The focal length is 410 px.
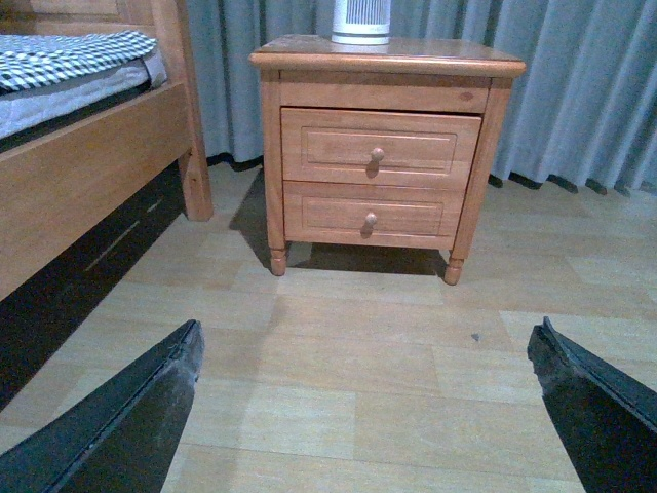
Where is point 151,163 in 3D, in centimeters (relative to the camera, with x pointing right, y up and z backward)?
(-34.9, 17.5, -80.6)

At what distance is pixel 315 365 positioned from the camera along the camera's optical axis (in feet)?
2.392

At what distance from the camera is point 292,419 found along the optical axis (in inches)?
24.96

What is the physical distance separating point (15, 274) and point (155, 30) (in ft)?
2.003

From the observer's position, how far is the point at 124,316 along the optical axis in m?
0.816

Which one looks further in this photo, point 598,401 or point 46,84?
point 46,84

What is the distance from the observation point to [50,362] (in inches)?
27.71

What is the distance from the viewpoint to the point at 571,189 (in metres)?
1.439

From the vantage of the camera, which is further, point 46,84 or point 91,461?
point 46,84

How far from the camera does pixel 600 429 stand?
7.8 cm

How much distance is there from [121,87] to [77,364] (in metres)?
0.494

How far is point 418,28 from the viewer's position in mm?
1080

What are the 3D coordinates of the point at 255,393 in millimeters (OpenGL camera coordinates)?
(-120, -233, -673)

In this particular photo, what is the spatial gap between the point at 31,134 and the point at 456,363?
0.763 metres

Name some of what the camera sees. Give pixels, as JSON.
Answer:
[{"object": "nightstand", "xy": [390, 64]}]

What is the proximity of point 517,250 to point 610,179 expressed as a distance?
0.498 meters

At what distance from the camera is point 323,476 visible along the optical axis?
0.562 meters

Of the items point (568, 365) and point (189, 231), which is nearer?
point (568, 365)
